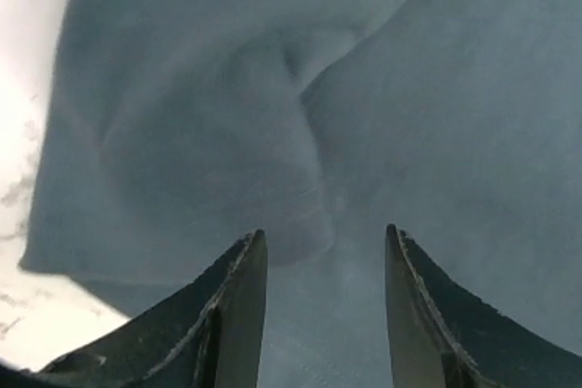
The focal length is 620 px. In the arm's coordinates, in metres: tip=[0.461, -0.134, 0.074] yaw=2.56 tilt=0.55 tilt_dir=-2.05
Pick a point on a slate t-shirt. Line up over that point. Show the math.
Slate t-shirt: pixel (571, 22)
Where the gripper would land: (336, 161)
Error right in the image ≈ 0.073 m
Error up in the image ≈ 0.046 m
Image right, in the arm's axes = (cos(yaw), sin(yaw)) = (cos(2.56), sin(2.56)) = (-0.836, 0.549)
Image up, in the arm's axes = (-sin(yaw), cos(yaw)) = (-0.549, -0.836)
Move = error right × image right + error up × image up = 0.073 × (-0.836, 0.549) + 0.046 × (-0.549, -0.836) = (-0.086, 0.002) m
Goal = tip + move = (0.461, -0.134) + (-0.086, 0.002) = (0.375, -0.132) m
Distance to move = √((-0.086)² + 0.002²) = 0.086 m
Lined up already (within 0.02 m)? 0.086 ≥ 0.02, so no
